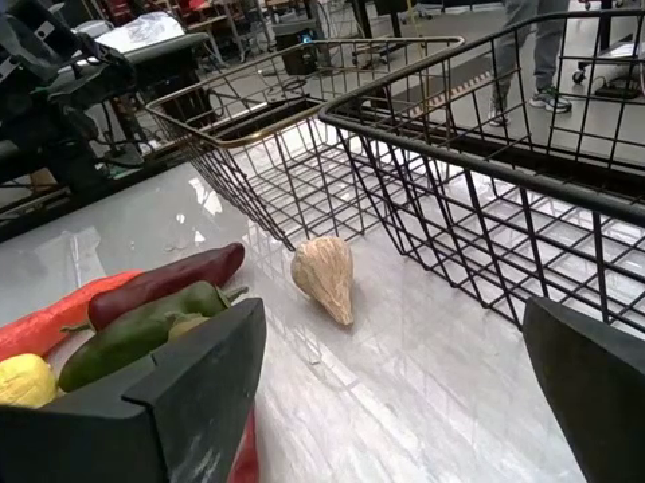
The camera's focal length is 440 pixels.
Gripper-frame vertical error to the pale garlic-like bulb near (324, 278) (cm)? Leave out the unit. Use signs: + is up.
-7.5
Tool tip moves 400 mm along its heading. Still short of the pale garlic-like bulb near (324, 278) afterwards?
no
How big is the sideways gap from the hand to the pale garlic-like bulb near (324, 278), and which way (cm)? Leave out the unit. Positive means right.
-3.0
